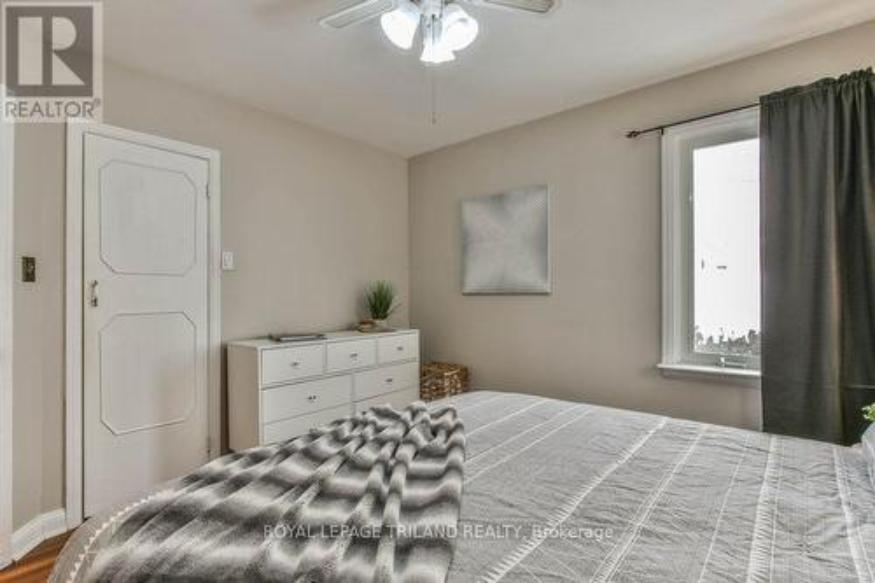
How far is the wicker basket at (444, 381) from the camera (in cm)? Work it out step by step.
Edges: (420, 382), (468, 382)
Actual size ≈ 37.7 cm
Size in the image = 468 − 420 = 48 px
Focal length ≈ 430 px
Depth = focal length × actual size / size in the image = 430 × 37.7 / 48 = 337.7 cm
